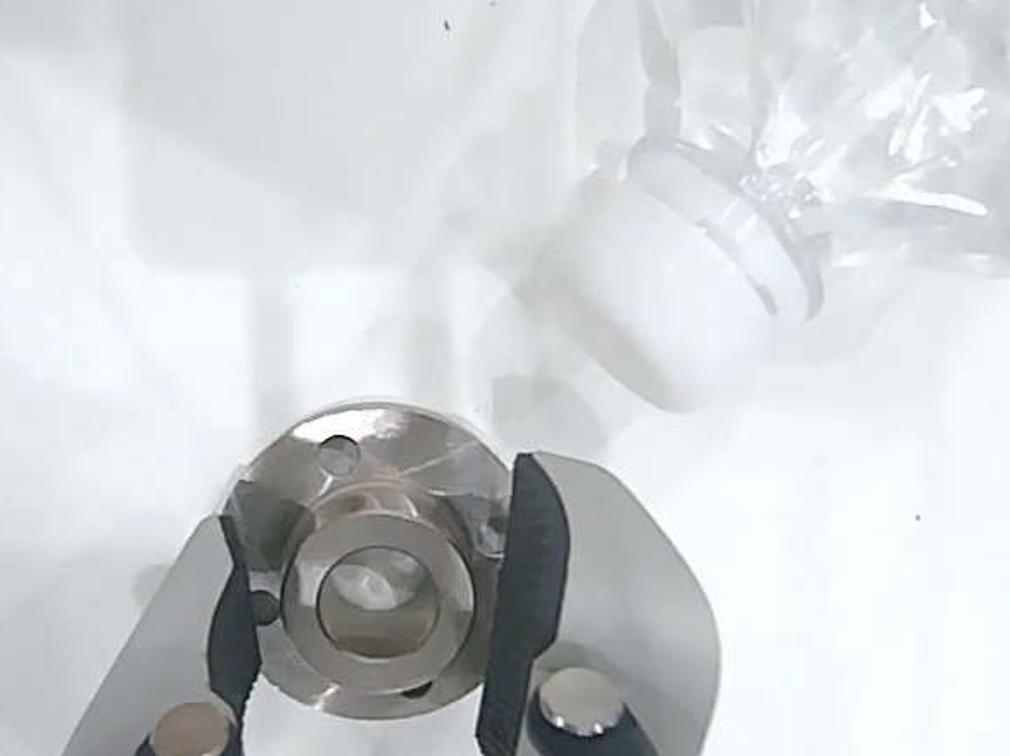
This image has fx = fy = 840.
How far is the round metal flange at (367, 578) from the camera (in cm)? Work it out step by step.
Real span ≈ 4.8 cm
Opposite edges: (367, 403), (367, 718)
Span in the image = 718 − 403 = 315 px
Depth = focal length × real span / span in the image = 840 × 4.8 / 315 = 12.8 cm
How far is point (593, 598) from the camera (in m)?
0.099
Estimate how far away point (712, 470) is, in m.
0.148
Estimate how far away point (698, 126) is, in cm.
10.5
